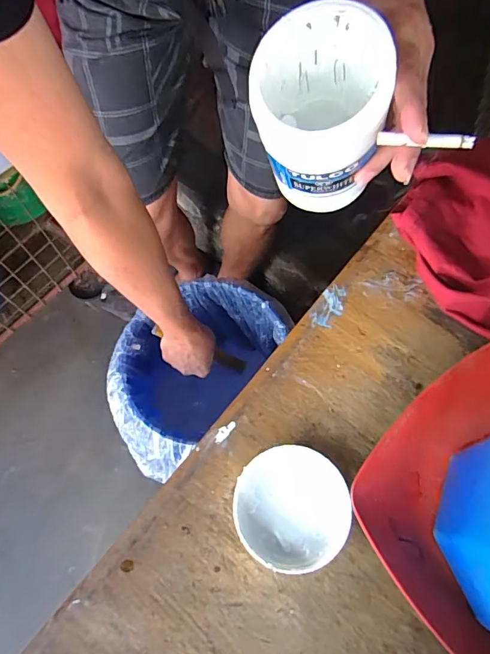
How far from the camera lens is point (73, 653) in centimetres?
31.9

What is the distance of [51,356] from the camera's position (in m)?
1.141

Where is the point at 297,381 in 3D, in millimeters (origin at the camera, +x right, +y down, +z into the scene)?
(49, 50, 395)

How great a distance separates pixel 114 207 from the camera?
0.402 m

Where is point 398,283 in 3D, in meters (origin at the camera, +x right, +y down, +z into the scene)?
(0.156, -0.044, 0.433)

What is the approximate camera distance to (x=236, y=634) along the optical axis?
32.5 centimetres

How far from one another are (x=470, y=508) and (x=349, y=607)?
0.412 feet

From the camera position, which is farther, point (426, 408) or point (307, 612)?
point (426, 408)

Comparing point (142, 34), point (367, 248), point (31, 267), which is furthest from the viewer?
point (31, 267)

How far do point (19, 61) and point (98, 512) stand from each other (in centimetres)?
95.1

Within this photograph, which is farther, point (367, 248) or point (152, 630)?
point (367, 248)

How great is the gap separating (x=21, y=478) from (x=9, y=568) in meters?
0.189

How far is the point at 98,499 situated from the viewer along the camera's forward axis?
3.250 feet

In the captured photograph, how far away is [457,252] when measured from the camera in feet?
1.390

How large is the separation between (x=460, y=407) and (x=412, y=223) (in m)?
0.180

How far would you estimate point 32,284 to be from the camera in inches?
39.05

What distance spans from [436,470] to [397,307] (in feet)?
0.504

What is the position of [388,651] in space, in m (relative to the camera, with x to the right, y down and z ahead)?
(0.107, 0.243, 0.322)

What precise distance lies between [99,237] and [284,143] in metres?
0.199

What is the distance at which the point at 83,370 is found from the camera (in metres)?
1.114

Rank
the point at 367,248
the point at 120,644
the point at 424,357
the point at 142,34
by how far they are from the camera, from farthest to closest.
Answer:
1. the point at 142,34
2. the point at 367,248
3. the point at 424,357
4. the point at 120,644

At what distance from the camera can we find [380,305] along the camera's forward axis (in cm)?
42.4

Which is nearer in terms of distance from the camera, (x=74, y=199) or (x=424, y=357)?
(x=74, y=199)
